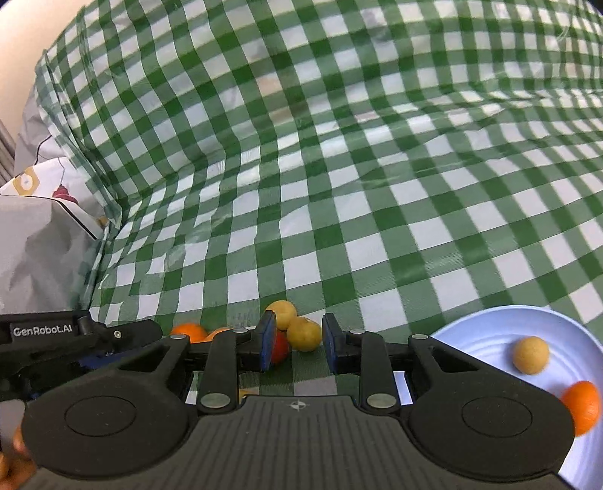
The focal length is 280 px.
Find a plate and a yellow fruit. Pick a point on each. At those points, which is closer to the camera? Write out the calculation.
Plate: at (486, 334), depth ~ 15.7 cm
Yellow fruit: at (304, 334), depth ~ 20.2 cm
Comparison: 15.7 < 20.2
Answer: plate
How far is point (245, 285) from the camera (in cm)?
27.0
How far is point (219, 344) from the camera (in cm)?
8.4
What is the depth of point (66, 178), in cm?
36.0
